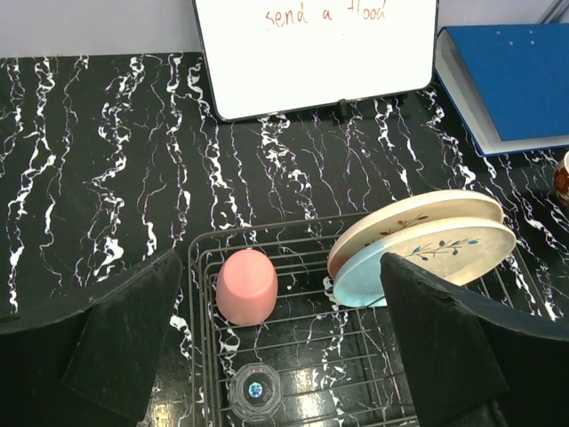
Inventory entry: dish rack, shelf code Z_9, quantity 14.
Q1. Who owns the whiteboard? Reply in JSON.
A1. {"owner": null, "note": "can't tell from the photo"}

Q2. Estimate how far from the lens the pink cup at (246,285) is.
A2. Approximately 353 millimetres.

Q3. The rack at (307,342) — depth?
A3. Approximately 461 millimetres.

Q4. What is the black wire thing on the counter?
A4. It is a wire dish rack.

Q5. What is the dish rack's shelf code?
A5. The dish rack's shelf code is Z_9.

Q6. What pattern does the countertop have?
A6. It is black with white, marble-like veins.

